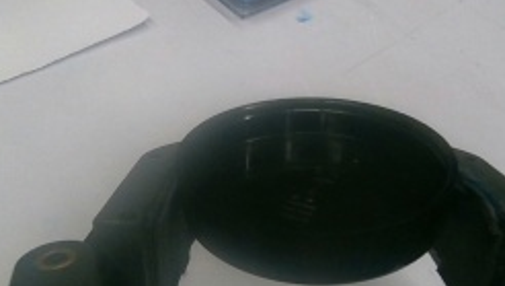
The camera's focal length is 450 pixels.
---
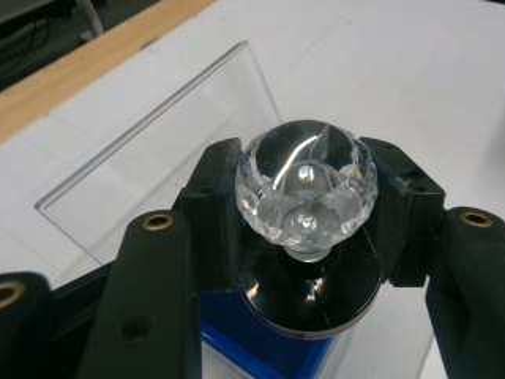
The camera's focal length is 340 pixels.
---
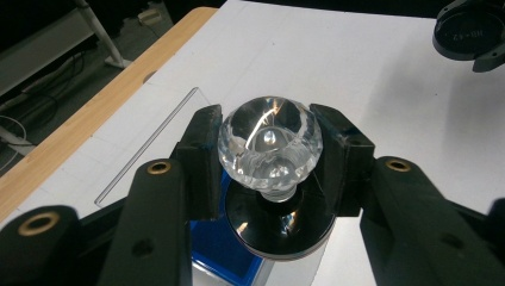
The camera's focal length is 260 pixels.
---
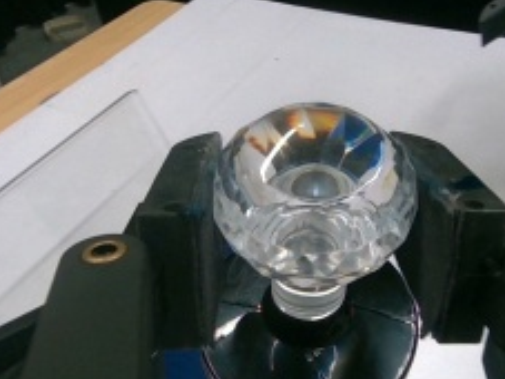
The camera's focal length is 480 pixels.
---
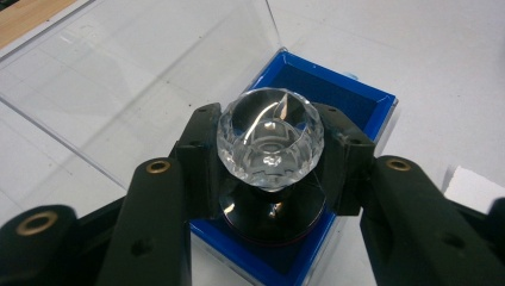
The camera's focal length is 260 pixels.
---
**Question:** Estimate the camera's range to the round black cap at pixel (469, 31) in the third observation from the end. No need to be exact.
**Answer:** roughly 226 millimeters

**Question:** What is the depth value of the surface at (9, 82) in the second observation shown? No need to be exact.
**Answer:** roughly 1509 millimeters

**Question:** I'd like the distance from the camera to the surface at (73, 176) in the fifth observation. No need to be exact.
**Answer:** roughly 162 millimeters

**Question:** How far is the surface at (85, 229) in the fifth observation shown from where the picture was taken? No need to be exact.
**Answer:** roughly 63 millimeters

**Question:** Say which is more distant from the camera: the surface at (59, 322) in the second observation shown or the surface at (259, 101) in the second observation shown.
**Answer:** the surface at (259, 101) in the second observation shown

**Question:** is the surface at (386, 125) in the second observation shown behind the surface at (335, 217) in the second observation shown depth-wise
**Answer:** yep

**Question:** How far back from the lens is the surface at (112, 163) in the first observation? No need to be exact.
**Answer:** roughly 182 millimeters

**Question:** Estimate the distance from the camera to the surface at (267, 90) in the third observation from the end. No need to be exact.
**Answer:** roughly 376 millimeters

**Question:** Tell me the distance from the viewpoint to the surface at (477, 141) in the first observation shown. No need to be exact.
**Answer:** roughly 223 millimeters

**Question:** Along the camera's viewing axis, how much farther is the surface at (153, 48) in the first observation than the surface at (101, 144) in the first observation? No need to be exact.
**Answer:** roughly 42 millimeters

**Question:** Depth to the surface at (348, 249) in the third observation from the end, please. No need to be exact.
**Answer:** roughly 234 millimeters

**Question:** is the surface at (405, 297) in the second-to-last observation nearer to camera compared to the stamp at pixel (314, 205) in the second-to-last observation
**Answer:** nope

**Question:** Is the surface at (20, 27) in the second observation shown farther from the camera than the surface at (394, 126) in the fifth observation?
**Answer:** yep

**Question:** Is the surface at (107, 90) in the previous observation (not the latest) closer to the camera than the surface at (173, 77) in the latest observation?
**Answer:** nope

